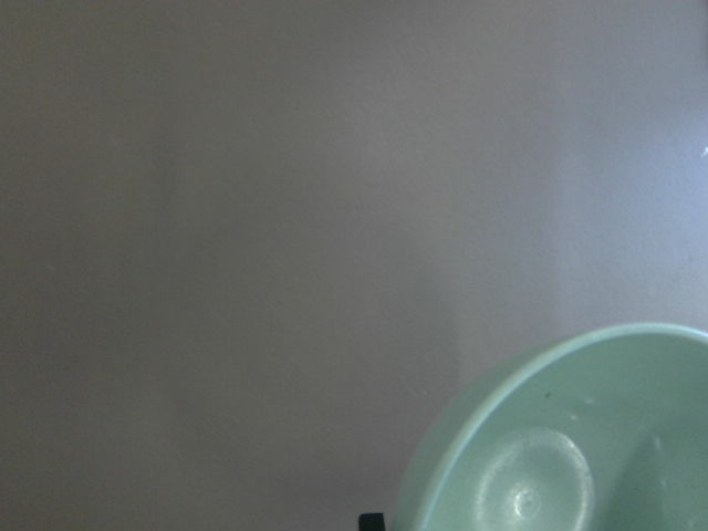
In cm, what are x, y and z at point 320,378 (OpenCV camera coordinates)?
(-1.5, 4.9, 22.8)

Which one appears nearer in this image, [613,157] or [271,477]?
[271,477]

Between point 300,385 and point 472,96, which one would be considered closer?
point 300,385

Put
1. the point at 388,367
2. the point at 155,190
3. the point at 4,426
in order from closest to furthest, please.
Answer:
the point at 4,426 < the point at 155,190 < the point at 388,367

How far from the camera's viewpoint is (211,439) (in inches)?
8.24

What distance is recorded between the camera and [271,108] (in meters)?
0.24

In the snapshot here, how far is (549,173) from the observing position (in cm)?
28.8

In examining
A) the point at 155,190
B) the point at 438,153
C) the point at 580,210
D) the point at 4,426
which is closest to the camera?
the point at 4,426

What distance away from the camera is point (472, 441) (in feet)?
0.65

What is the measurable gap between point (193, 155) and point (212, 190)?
0.056ft

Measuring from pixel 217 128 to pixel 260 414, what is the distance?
0.12m

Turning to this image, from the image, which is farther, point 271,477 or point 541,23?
point 541,23

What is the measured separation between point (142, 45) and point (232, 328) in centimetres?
12.6

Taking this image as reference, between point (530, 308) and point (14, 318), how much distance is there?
234 millimetres

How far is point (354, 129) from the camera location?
25.0 centimetres

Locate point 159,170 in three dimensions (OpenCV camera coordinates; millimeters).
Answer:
(-81, -41, 215)

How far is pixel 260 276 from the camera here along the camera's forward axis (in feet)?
0.74

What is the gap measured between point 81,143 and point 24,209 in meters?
0.03

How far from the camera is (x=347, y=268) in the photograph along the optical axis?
239 millimetres

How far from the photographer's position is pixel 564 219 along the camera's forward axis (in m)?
0.29

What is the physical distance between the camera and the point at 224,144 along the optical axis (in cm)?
22.6

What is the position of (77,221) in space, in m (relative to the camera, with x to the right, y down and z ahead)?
(-0.109, -0.018, 0.202)

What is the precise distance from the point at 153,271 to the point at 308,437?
96 millimetres
